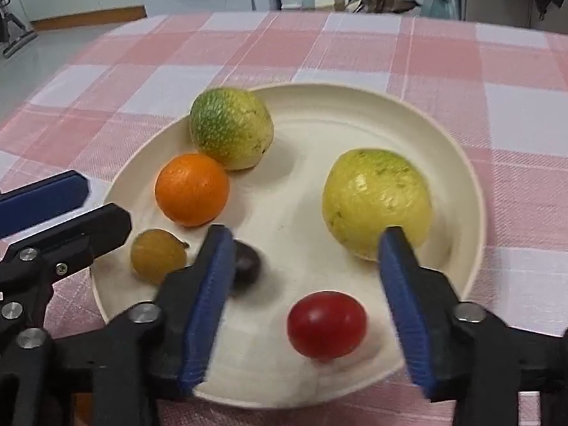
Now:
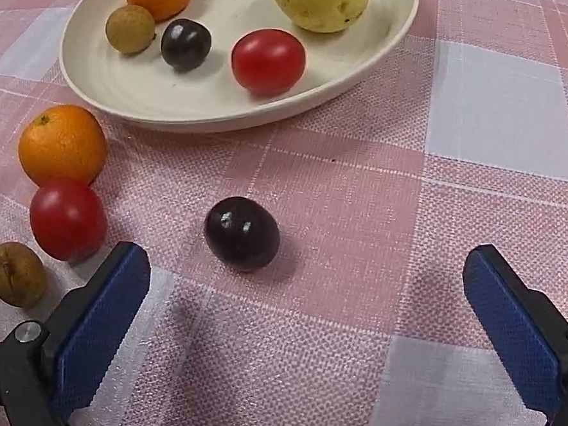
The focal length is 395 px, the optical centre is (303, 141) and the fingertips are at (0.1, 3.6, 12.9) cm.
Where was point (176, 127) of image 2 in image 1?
[238, 405]
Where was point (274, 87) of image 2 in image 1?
[338, 354]
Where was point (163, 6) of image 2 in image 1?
[199, 214]
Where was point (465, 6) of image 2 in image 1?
[521, 191]
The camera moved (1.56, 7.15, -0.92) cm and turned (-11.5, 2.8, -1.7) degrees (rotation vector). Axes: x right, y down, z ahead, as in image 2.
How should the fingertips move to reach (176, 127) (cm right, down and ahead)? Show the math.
Same point in image 1: (238, 405)
Lens distortion: too large to triangulate
Depth by eye ≈ 13.6 cm
Right of the camera = (x - centre x) × depth / focal length = (176 - 303) × 13.6 / 395 = -4.4 cm
Down from the camera = (y - centre y) × depth / focal length = (127 - 141) × 13.6 / 395 = -0.5 cm
From the fingertips = (right, down, depth) - fingertips = (-4.4, -0.5, 13.6) - (0.1, 3.6, 12.9) = (-4.5, -4.1, 0.7) cm
Is that point where the fingertips would close? no
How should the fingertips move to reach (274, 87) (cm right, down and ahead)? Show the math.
Same point in image 1: (338, 354)
Lens distortion: too large to triangulate
Depth by eye ≈ 15.3 cm
Right of the camera = (x - centre x) × depth / focal length = (274 - 303) × 15.3 / 395 = -1.1 cm
Down from the camera = (y - centre y) × depth / focal length = (87 - 141) × 15.3 / 395 = -2.1 cm
From the fingertips = (right, down, depth) - fingertips = (-1.1, -2.1, 15.3) - (0.1, 3.6, 12.9) = (-1.2, -5.7, 2.4) cm
Is that point where the fingertips would close? no
